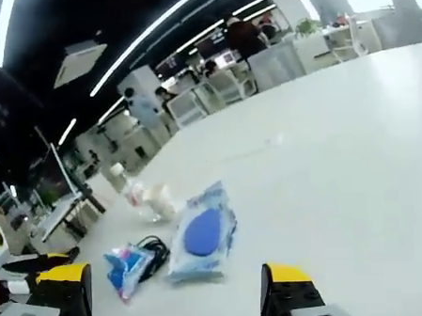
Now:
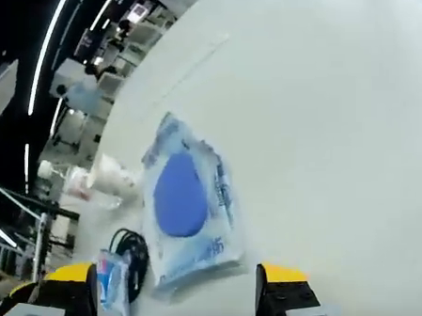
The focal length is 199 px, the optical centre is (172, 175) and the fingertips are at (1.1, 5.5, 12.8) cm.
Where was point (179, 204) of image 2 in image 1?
[202, 237]
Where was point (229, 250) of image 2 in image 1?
[221, 267]
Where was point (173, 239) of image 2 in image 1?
[189, 254]
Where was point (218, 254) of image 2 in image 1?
[214, 267]
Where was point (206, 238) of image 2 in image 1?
[209, 259]
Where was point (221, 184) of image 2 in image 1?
[230, 236]
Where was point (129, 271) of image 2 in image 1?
[150, 262]
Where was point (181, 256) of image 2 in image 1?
[190, 264]
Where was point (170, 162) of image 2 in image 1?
[207, 211]
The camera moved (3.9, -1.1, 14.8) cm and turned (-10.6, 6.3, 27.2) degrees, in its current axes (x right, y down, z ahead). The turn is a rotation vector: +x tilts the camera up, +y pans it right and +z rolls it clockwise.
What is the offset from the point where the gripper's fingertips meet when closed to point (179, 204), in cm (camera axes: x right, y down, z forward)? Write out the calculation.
Same point in image 1: (202, 237)
Lens distortion: too large to triangulate
Depth ≈ 21.4 cm
Right of the camera = (x - centre x) * depth / focal length = (179 - 172) * 21.4 / 199 = 0.8 cm
Down from the camera = (y - centre y) * depth / focal length = (204 - 175) * 21.4 / 199 = 3.1 cm
Offset = (right, down, depth) - fingertips = (0.8, 3.1, 21.4) - (1.1, 5.5, 12.8) = (-0.3, -2.4, 8.6) cm
Would closing now pinch that exact spot? no
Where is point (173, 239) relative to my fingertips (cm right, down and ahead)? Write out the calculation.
Same point in image 1: (189, 254)
Lens distortion: too large to triangulate
Depth ≈ 20.7 cm
Right of the camera ≈ 0.1 cm
Down from the camera ≈ 6.9 cm
Offset = (right, down, depth) - fingertips = (0.1, 6.9, 20.7) - (1.1, 5.5, 12.8) = (-1.0, 1.4, 7.9) cm
Would closing now pinch that exact spot? no
